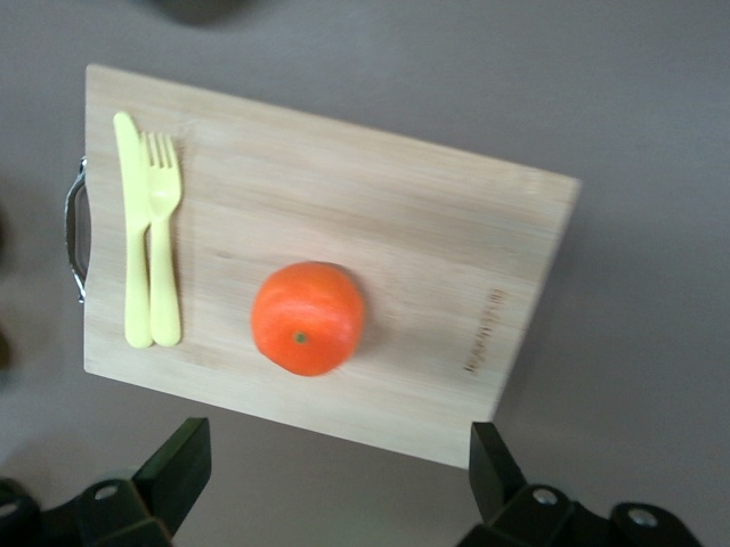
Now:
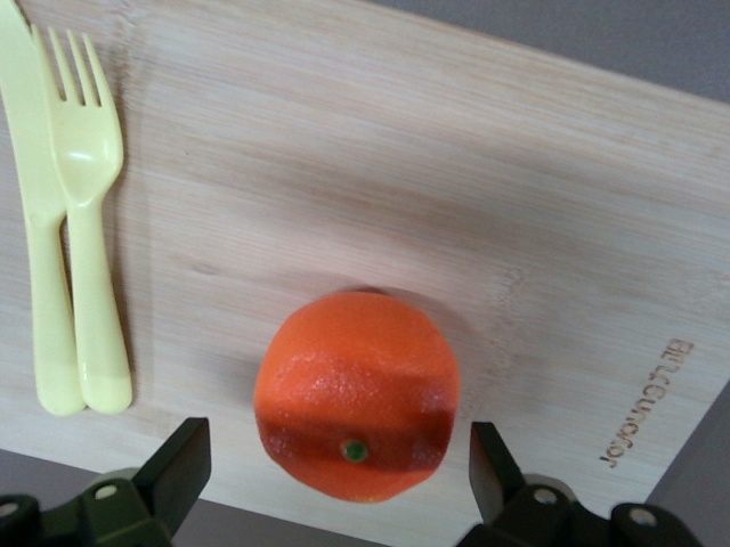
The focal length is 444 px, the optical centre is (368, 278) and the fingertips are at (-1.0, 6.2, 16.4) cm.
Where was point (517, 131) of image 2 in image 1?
[387, 174]
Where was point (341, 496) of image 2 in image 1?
[297, 369]
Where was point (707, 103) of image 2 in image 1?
[485, 158]
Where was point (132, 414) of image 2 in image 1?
[180, 348]
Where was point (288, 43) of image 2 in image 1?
[267, 134]
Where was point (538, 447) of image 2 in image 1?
[425, 362]
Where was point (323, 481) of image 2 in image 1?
[287, 361]
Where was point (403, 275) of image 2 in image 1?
[334, 255]
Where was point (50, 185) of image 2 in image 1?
[142, 210]
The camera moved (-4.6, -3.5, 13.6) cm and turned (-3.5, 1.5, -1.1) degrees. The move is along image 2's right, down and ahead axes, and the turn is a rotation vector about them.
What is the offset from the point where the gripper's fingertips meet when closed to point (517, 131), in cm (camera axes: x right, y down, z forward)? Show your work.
In image 1: (387, 174)
Lens distortion: small
Corrected for the turn = (387, 174) rotated by (3.5, -1.5, 1.1) degrees = (378, 145)
Shift in x = 378 - 517 = -139 px
Pixels from centre = 378 - 368 = 10 px
Depth = (focal length × move right - pixels from centre × move ahead) / shift = (444 × (-4.6) - 10 × 13.6) / (-139) = (-2042.4 - 136) / (-139) = -2178.4 / (-139) = 15.7 cm
Right of the camera = (x - centre x) × depth / focal length = (517 - 368) × 15.7 / 444 = 5.3 cm
Down from the camera = (y - centre y) × depth / focal length = (131 - 278) × 15.7 / 444 = -5.2 cm
From the fingertips = (right, down, depth) - fingertips = (5.3, -5.2, 15.7) - (-1.0, 6.2, 16.4) = (6.3, -11.4, -0.7) cm
Between the fingers? no
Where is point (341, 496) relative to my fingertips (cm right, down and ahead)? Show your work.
In image 1: (297, 369)
Lens distortion: small
Corrected for the turn = (297, 369) rotated by (3.5, -1.5, 1.1) degrees = (284, 340)
Shift in y = 340 - 496 = -156 px
Pixels from centre = 340 - 278 = 62 px
Depth = (focal length × move down - pixels from centre × move ahead) / shift = (444 × (-3.5) - 62 × 13.6) / (-156) = (-1554 - 843.2) / (-156) = -2397.2 / (-156) = 15.4 cm
Right of the camera = (x - centre x) × depth / focal length = (341 - 368) × 15.4 / 444 = -0.9 cm
Down from the camera = (y - centre y) × depth / focal length = (496 - 278) × 15.4 / 444 = 7.6 cm
From the fingertips = (right, down, depth) - fingertips = (-0.9, 7.6, 15.4) - (-1.0, 6.2, 16.4) = (0.1, 1.4, -1.0) cm
Between the fingers? maybe
